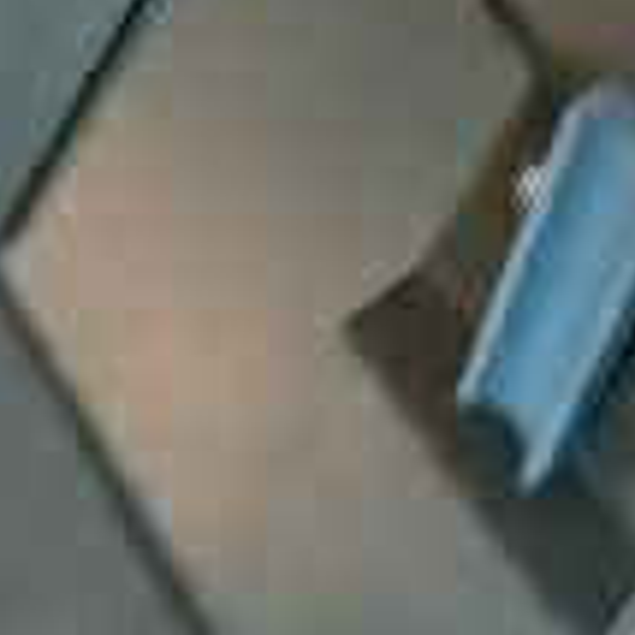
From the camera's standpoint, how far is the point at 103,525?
1.352ft

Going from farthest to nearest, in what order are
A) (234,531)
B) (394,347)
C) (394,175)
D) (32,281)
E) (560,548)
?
(32,281), (234,531), (394,175), (394,347), (560,548)

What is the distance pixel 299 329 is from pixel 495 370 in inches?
3.93

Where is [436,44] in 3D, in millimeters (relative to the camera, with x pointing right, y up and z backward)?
(48, 82, -366)

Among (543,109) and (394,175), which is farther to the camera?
(394,175)

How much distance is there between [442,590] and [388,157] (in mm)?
129

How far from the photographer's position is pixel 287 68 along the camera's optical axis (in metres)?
0.398

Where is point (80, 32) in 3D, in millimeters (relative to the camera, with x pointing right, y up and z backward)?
(-108, 98, -434)

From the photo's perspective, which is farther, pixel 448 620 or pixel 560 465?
pixel 448 620

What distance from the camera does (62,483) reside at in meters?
0.419

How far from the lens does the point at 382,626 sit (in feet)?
1.190

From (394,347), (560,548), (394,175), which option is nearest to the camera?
(560,548)

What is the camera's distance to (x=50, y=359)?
44.8cm

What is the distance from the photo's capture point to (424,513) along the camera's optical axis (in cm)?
35.7

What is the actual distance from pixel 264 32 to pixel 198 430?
0.431 ft

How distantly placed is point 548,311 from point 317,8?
15.6 centimetres

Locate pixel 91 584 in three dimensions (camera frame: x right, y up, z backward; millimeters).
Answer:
(-90, -81, -399)

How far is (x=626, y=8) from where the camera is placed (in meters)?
0.330

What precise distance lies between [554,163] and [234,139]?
0.591 feet

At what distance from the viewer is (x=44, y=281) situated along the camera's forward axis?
0.453 m

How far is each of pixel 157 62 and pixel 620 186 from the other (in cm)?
24.1

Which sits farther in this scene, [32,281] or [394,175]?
[32,281]

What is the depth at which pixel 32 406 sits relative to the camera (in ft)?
1.427
